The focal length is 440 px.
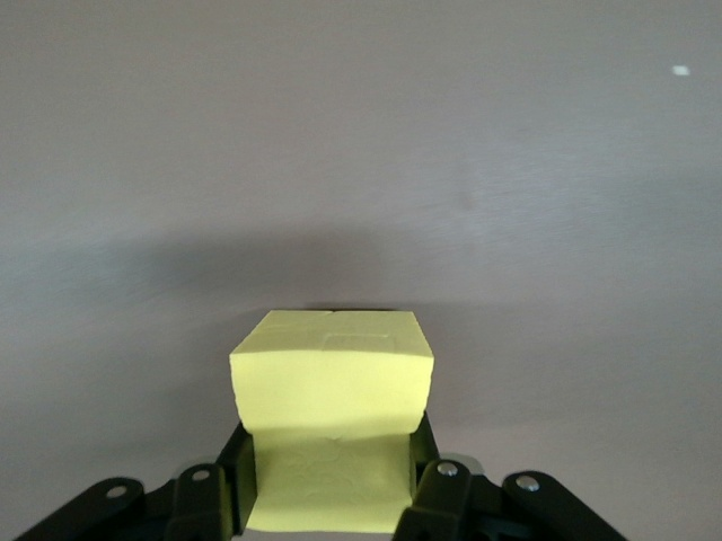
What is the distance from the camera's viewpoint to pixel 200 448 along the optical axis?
0.215 m

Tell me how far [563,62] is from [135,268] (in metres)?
0.224

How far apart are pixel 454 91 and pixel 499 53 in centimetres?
2.7

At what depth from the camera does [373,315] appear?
17.7 cm

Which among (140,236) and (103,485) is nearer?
(103,485)

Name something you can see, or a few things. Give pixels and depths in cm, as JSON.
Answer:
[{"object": "yellow block", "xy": [333, 433], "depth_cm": 13.2}]

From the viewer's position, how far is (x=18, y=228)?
0.208 meters

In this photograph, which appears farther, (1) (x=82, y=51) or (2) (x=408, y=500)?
(1) (x=82, y=51)

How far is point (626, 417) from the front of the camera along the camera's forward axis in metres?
0.214

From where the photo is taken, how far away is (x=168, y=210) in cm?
20.7

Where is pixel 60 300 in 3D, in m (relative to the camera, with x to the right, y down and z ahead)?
(-0.147, 0.014, 0.210)

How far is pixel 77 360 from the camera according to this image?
0.212 m

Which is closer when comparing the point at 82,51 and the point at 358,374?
the point at 358,374

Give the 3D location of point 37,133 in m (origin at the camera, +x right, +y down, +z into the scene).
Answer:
(-0.155, -0.066, 0.205)

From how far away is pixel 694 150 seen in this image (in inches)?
8.03

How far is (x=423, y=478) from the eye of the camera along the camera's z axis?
112 millimetres

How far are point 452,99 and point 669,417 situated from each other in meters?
0.189

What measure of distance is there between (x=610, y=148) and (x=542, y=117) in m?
0.036
